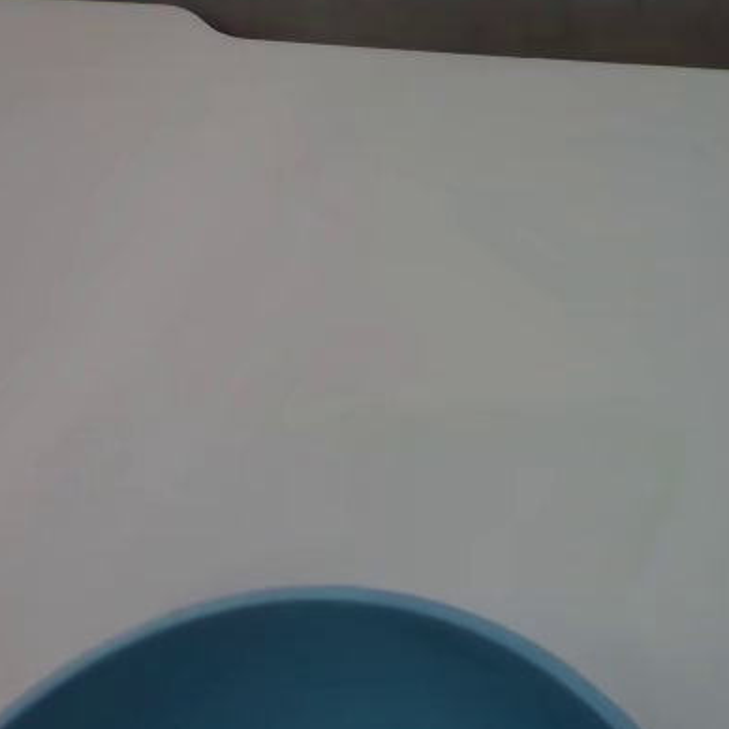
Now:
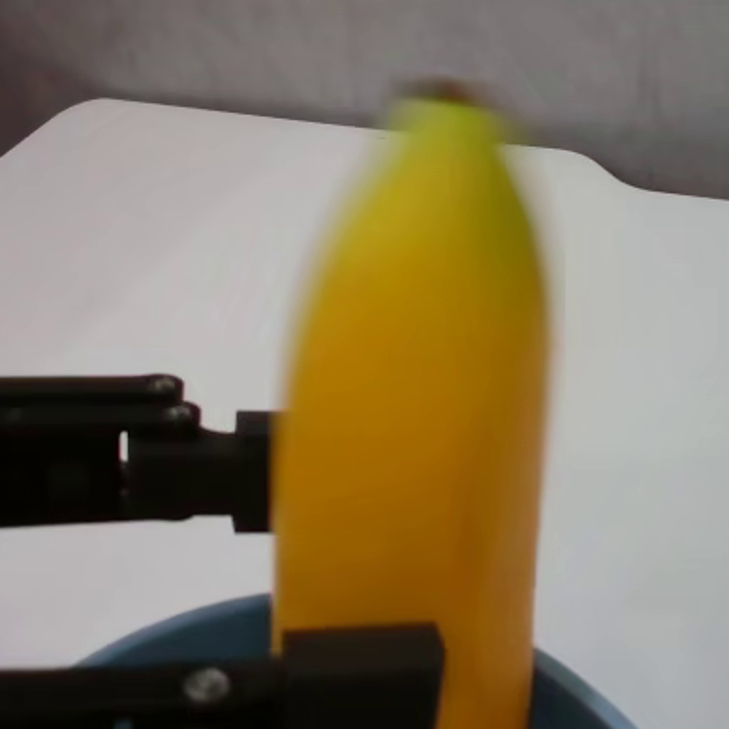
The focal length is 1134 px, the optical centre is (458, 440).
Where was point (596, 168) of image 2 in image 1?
[196, 19]
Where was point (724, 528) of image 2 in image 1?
[277, 337]
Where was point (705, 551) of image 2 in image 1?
[257, 358]
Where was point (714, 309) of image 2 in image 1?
[293, 144]
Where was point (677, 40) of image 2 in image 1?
out of view
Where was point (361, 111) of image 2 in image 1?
out of view
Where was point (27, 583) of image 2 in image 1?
out of view
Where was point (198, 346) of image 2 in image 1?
out of view
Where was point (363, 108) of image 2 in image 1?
out of view
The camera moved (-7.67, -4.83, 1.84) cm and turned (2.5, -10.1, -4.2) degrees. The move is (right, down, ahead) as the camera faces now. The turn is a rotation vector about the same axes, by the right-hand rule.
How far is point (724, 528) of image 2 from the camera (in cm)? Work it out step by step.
Same point in image 1: (277, 337)
Lens distortion: small
Without the rotation = (277, 337) rotated by (-2.5, 10.1, 4.2) degrees = (485, 382)
Disparity in x = 485 - 724 = -239 px
Pixels from centre = 485 - 458 = 27 px
Depth = (focal length * move right - pixels from centre * move ahead) / disparity = (1134 * (-7.67) - 27 * 1.84) / (-239) = (-8697.78 - 49.68) / (-239) = -8747.46 / (-239) = 36.6 cm
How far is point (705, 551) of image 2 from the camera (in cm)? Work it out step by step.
Same point in image 1: (257, 358)
Lens distortion: small
Without the rotation = (257, 358) rotated by (-2.5, 10.1, 4.2) degrees = (464, 402)
Disparity in x = 464 - 705 = -241 px
Pixels from centre = 464 - 458 = 6 px
Depth = (focal length * move right - pixels from centre * move ahead) / disparity = (1134 * (-7.67) - 6 * 1.84) / (-241) = (-8697.78 - 11.04) / (-241) = -8708.82 / (-241) = 36.1 cm
